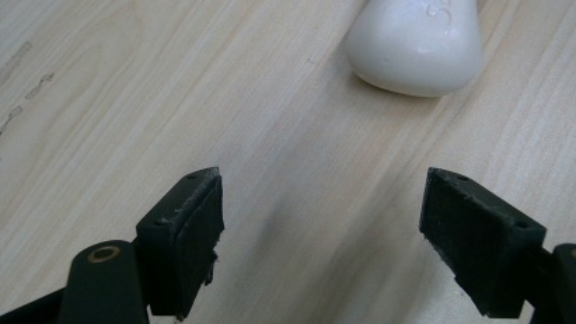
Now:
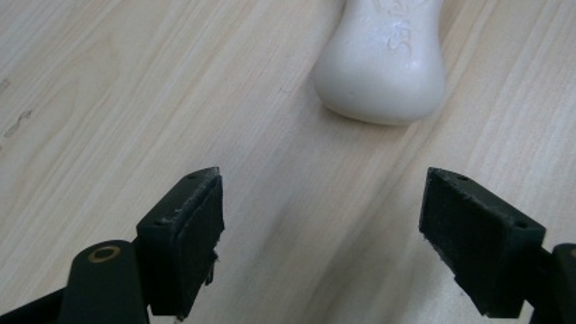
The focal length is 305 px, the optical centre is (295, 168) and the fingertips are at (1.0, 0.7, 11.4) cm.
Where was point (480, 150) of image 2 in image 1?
[511, 127]
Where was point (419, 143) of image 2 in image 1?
[449, 118]
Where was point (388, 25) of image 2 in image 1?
out of view
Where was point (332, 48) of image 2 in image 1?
[368, 14]
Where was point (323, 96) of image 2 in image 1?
[354, 63]
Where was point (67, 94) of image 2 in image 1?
[90, 58]
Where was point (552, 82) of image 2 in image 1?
out of view
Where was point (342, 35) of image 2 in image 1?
[379, 2]
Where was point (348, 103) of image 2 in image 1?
[381, 71]
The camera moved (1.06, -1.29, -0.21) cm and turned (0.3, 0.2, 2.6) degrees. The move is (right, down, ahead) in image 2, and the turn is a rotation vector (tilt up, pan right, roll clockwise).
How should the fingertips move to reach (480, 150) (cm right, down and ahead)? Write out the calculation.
Match in image 1: (511, 127)
Lens distortion: small
Without the rotation = (511, 127) rotated by (-0.3, -0.2, -2.6) degrees = (507, 119)
Parallax in y = 119 − 150 = -31 px
Pixels from centre = 119 − 168 = -49 px
Depth = (focal length × move down − pixels from centre × move ahead) / parallax = (305 × (-1.29) − (-49) × (-0.21)) / (-31) = (-393.45 − 10.29) / (-31) = -403.74 / (-31) = 13.0 cm
Right of the camera = (x − centre x) × depth / focal length = (480 − 295) × 13.0 / 305 = 7.9 cm
Down from the camera = (y − centre y) × depth / focal length = (150 − 168) × 13.0 / 305 = -0.8 cm
From the fingertips = (right, down, depth) − fingertips = (7.9, -0.8, 13.0) − (1.0, 0.7, 11.4) = (6.9, -1.5, 1.6) cm
Between the fingers? no
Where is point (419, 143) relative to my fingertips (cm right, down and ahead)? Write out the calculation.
Match in image 1: (449, 118)
Lens distortion: small
Without the rotation = (449, 118) rotated by (-0.3, -0.2, -2.6) degrees = (445, 113)
Parallax in y = 113 − 143 = -30 px
Pixels from centre = 113 − 168 = -55 px
Depth = (focal length × move down − pixels from centre × move ahead) / parallax = (305 × (-1.29) − (-55) × (-0.21)) / (-30) = (-393.45 − 11.55) / (-30) = -405 / (-30) = 13.5 cm
Right of the camera = (x − centre x) × depth / focal length = (419 − 295) × 13.5 / 305 = 5.5 cm
Down from the camera = (y − centre y) × depth / focal length = (143 − 168) × 13.5 / 305 = -1.1 cm
From the fingertips = (right, down, depth) − fingertips = (5.5, -1.1, 13.5) − (1.0, 0.7, 11.4) = (4.5, -1.8, 2.1) cm
Between the fingers? no
